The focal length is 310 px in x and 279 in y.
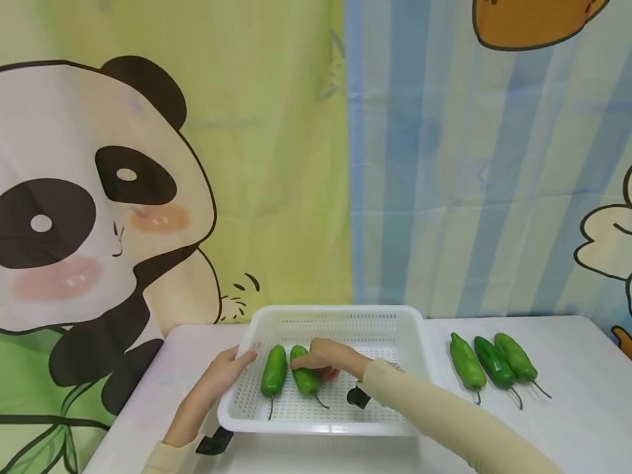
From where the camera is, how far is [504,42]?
0.421 m

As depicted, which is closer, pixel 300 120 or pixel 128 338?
pixel 300 120

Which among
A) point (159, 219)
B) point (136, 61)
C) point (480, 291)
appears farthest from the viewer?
point (480, 291)

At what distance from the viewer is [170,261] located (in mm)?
666

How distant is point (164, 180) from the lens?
57.8 centimetres

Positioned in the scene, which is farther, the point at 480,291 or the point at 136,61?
the point at 480,291

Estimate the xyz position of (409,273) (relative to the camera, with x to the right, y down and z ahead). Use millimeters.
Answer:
(198, 87, 642)

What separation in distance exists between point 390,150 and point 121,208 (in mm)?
495

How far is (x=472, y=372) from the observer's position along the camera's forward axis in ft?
1.870

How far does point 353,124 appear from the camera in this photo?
0.489 meters

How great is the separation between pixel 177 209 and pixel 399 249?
1.439 feet

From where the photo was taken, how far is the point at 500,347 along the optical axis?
2.033 feet

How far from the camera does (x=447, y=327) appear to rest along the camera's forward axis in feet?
2.361

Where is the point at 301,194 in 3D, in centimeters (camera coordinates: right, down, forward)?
(-2.6, -8.6, 56.1)

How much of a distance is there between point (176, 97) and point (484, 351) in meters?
0.760

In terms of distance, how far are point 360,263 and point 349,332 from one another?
0.569ft

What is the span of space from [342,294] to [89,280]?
1.514 feet

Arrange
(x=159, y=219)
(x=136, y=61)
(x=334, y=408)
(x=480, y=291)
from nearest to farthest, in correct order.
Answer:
1. (x=136, y=61)
2. (x=334, y=408)
3. (x=159, y=219)
4. (x=480, y=291)

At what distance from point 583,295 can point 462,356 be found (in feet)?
1.139

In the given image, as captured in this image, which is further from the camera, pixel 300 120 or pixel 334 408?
pixel 334 408

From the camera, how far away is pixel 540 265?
654 mm

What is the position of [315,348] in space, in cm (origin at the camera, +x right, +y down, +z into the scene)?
(0.0, 22.3, 55.5)

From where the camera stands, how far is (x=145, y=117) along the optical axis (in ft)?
1.702
